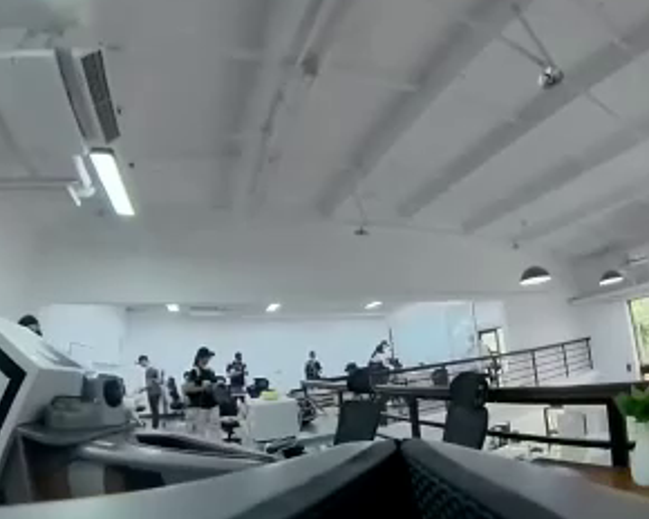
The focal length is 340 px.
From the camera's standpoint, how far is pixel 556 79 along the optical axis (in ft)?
6.09

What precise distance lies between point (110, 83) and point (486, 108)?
3.84 m

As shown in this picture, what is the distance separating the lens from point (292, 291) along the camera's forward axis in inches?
213.60

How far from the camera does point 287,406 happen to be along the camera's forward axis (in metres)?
2.39

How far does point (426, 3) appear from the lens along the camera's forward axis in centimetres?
228.2

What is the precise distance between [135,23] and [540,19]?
10.935ft

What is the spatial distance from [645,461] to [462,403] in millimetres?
962

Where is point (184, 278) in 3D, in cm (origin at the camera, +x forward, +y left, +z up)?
(515.1, 212.5, -27.4)

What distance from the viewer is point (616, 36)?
218.3cm

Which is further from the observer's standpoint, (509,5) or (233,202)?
(233,202)

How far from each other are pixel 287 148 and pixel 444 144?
202.1 centimetres

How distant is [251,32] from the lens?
2.46 meters

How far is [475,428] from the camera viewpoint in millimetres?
1349

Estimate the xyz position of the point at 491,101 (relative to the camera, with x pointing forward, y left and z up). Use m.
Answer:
(3.351, -1.817, 1.842)

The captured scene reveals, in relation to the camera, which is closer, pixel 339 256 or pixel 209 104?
pixel 209 104

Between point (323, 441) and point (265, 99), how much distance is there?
9.545ft

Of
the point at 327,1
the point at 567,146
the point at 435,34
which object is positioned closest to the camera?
the point at 327,1

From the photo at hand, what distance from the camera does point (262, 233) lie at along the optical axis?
548.4cm

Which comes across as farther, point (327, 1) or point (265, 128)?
point (265, 128)

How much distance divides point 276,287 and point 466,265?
3.43 metres

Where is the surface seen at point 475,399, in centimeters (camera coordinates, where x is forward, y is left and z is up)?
(143.9, -70.9, -68.4)

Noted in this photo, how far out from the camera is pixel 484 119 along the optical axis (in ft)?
12.02

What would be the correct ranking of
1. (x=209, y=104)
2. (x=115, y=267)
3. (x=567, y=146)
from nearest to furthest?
(x=209, y=104) < (x=567, y=146) < (x=115, y=267)
